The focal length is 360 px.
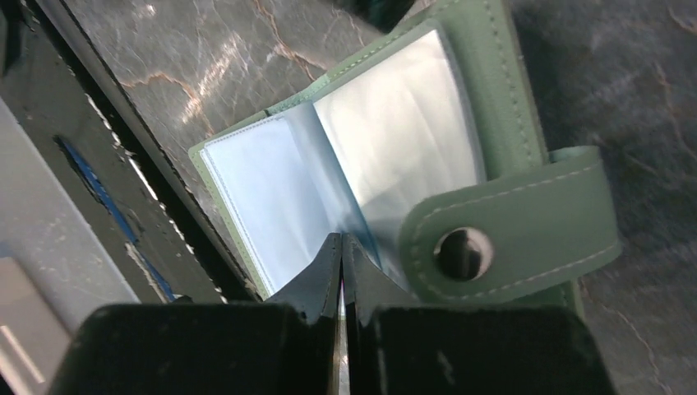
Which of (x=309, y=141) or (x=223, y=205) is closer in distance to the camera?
(x=309, y=141)

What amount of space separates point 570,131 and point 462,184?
0.034 meters

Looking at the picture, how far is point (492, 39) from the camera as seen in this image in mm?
83

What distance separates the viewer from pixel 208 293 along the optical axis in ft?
0.781

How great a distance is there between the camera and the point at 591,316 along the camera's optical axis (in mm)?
113

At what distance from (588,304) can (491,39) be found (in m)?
0.088

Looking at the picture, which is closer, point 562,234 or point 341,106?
point 562,234

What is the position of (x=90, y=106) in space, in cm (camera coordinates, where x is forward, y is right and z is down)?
(23.0, -16.8, -6.0)

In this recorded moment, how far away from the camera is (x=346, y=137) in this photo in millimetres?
121

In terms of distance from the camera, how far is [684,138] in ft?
0.284

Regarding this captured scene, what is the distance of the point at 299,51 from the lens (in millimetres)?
135

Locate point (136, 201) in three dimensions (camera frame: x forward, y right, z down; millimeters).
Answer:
(243, -145, 2)

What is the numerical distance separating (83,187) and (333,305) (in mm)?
282

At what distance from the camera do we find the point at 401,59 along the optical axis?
9.8 centimetres

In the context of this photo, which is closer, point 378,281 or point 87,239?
point 378,281

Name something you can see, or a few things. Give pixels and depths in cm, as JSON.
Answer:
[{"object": "card holder", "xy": [272, 189], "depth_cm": 15.1}]

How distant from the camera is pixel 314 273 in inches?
3.85

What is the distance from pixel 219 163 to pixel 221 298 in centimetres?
11.1
